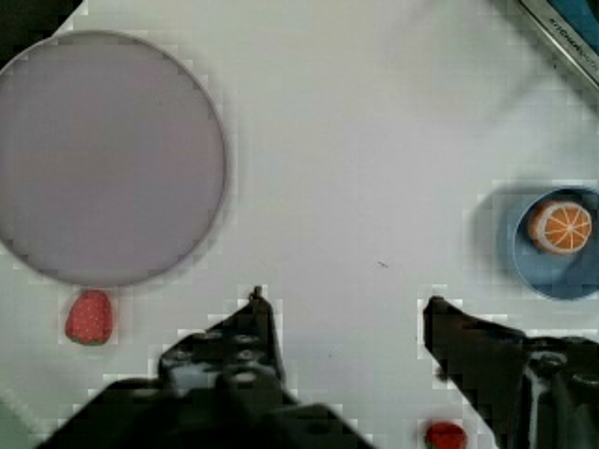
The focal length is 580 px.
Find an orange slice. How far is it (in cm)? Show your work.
Position in the image: (558, 227)
Opposite edges: (559, 202), (559, 253)
Size in the image = 253 - 202 = 51 px
Actual size ≈ 4.6 cm
Depth = focal length * actual size / size in the image = 580 * 4.6 / 51 = 52.3 cm
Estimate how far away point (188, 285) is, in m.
0.555
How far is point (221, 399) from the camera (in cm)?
10.4
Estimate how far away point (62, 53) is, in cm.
53.0
